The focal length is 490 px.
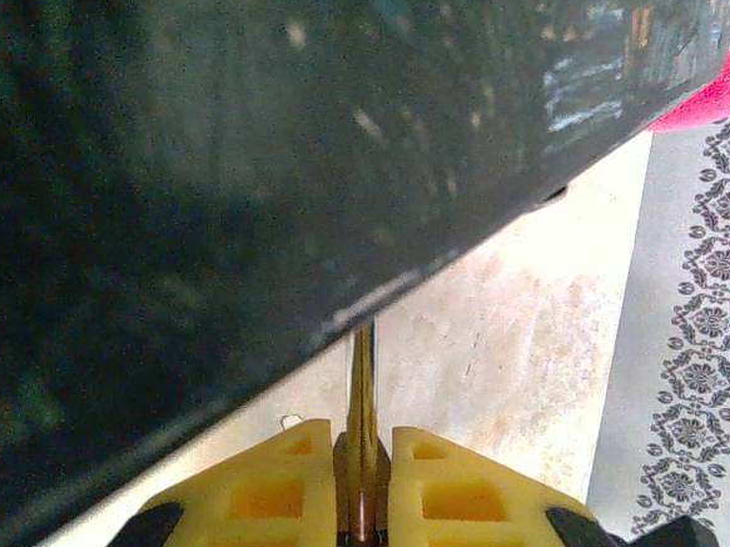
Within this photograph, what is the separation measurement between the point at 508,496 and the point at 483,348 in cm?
18.8

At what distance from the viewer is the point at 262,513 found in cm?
7.1

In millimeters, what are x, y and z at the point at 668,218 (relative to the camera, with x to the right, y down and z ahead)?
(327, -60, 530)

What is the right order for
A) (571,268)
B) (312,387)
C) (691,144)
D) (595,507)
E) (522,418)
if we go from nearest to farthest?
(312,387)
(522,418)
(571,268)
(691,144)
(595,507)

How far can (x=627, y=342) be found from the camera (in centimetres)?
55.2

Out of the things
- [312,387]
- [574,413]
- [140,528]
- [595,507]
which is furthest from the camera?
[595,507]

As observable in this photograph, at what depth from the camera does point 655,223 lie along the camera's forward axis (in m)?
0.537

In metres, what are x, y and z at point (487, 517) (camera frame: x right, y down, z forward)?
(0.017, 0.033, 0.067)

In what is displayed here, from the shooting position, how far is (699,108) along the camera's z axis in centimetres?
21.6

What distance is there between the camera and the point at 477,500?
7.1 cm

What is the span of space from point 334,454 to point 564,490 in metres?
0.427

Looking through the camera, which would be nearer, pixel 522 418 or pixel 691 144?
pixel 522 418

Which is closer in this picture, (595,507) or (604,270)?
(604,270)

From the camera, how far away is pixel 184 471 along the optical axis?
0.402 ft

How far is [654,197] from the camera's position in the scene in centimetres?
53.8

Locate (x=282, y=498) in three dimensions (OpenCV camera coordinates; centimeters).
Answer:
(-1.2, 3.3, 7.2)

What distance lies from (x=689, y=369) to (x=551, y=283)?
1.031ft

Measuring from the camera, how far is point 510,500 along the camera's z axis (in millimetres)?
64

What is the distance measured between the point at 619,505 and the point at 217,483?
2.036 ft

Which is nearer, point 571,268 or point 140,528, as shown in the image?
point 140,528

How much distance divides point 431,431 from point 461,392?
0.027 metres

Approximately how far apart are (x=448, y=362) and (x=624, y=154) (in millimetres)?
286

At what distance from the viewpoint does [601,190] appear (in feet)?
1.204
